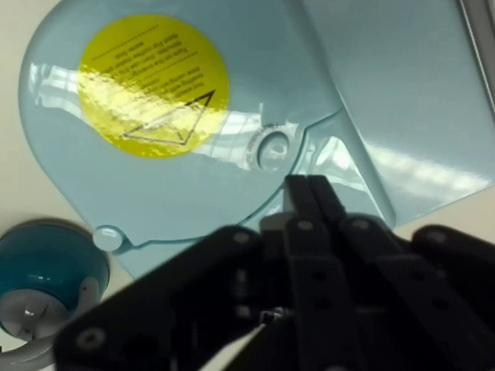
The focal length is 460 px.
[request] How much is the width of the large yellow sticker at pixel (x=153, y=86), in centimetres?
[reply] Approximately 6.4cm
[request] Need depth of the small round button-like dimple at pixel (x=273, y=149) from the camera. Measure in centimetres.
[reply] Approximately 20.9cm
[request] What's the camera depth reading for the large yellow sticker at pixel (x=153, y=86), in centimetres?
[reply] Approximately 19.5cm
[request] What's the range from the camera to the teal kettle at pixel (x=47, y=262), in centimetres?
[reply] Approximately 44.2cm
